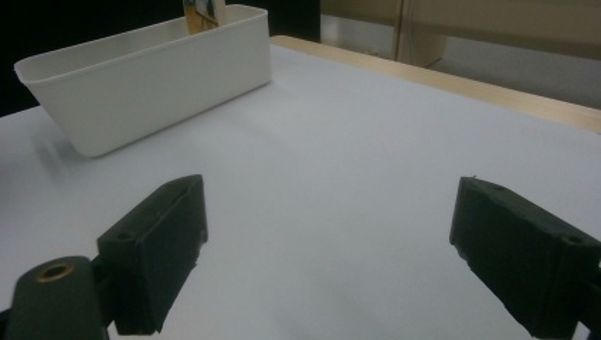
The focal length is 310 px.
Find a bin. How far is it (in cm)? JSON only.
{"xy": [148, 85], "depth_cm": 33.4}
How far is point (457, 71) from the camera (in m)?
1.92
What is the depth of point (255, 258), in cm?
22.3
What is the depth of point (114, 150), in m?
0.35
